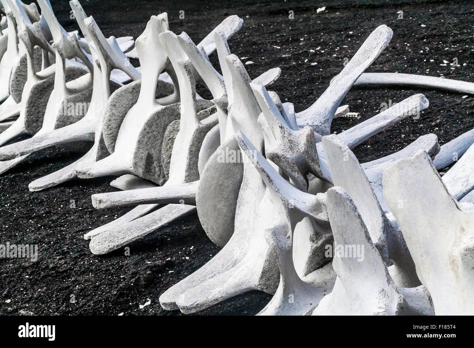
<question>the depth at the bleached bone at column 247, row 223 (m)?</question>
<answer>2.76</answer>
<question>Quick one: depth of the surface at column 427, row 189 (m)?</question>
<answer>2.11</answer>
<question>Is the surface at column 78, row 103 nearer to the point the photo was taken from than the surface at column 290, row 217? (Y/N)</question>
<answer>N.</answer>
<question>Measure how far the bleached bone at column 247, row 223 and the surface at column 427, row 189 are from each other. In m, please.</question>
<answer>0.79</answer>
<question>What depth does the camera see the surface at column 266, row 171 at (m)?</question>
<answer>2.44</answer>
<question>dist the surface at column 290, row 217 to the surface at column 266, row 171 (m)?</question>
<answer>0.15</answer>
